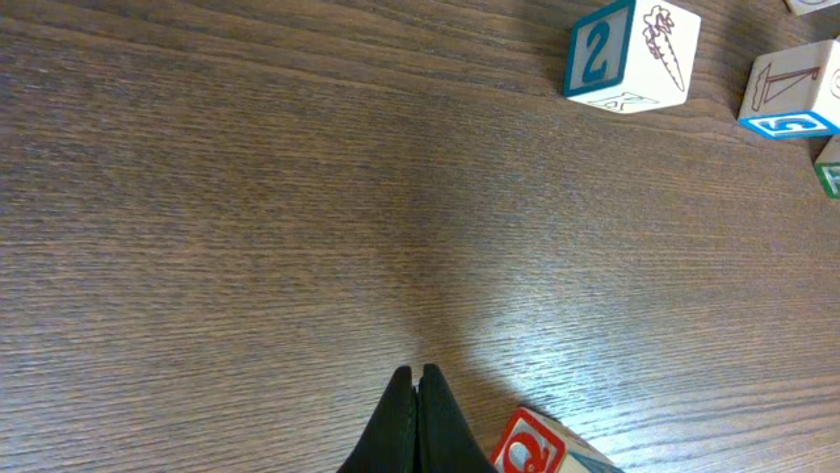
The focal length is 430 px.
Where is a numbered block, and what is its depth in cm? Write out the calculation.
Pixel: (634, 40)
Edges: (571, 45), (692, 65)
Span in pixels = √((692 - 571)² + (65 - 45)²) = 123 px
Physical span ≈ 4.2 cm
Depth = focal length × physical span / span in pixels = 430 × 4.2 / 123 = 14.7 cm
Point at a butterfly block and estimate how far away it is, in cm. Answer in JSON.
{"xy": [541, 447], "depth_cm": 15.5}
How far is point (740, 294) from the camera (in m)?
0.22
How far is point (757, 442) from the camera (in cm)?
24.2
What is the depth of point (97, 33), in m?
0.11
